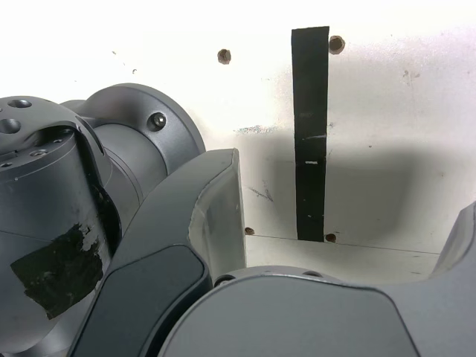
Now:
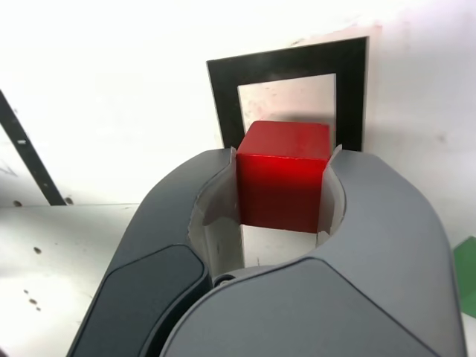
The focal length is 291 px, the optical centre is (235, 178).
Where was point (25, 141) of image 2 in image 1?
[317, 163]
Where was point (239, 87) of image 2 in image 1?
out of view
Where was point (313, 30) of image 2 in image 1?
out of view
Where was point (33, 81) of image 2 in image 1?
[390, 90]
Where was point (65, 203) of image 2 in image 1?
[323, 240]
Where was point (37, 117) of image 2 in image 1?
[360, 136]
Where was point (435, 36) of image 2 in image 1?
out of view
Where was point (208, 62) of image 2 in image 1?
out of view
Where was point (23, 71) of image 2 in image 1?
[383, 75]
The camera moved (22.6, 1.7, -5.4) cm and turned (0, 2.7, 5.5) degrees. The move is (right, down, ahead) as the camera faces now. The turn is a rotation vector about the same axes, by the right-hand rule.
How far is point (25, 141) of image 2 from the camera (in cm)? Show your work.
Same point in image 1: (317, 163)
Lens distortion: small
Corrected for the turn = (317, 163) rotated by (0, -2.7, -5.5) degrees = (301, 156)
Parallax in x = 301 − 25 = 276 px
Pixels from centre = 301 − 235 = 66 px
Depth = (focal length × move right − pixels from centre × move ahead) ÷ parallax = (291 × 22.6 − 66 × (-5.4)) ÷ 276 = (6576.6 − (-356.4)) ÷ 276 = 6933 ÷ 276 = 25.1 cm
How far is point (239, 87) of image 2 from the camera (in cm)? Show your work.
Same point in image 1: out of view, so can't triangulate
Depth by eye ≈ 19.2 cm
